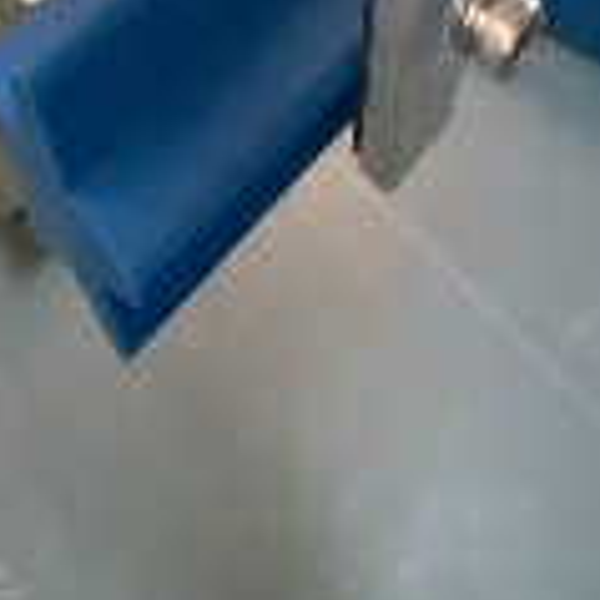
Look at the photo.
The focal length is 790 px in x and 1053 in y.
Operator: Please tell me the depth of the spot at pixel (330, 390) as seen from the camera. Report lengths in centimetres.
Robot: 32.2 cm
Operator: Estimate depth: the spot at pixel (219, 431). Report lengths in centimetres.
Robot: 31.4 cm
Operator: Estimate the distance between the camera and the spot at pixel (269, 128). Report lengths in centimetres.
Robot: 11.5 cm
Operator: Which of the spot at pixel (73, 481) and the spot at pixel (118, 163) is at the front, depth-wise?
Robot: the spot at pixel (118, 163)
Operator: With the spot at pixel (57, 83) as zero, what's the depth of the spot at pixel (229, 400), in centimetres?
Robot: 21.4 cm
Operator: Estimate the distance that separates the spot at pixel (219, 431) and the spot at pixel (73, 481). Report lengths in centimetres.
Robot: 5.7 cm
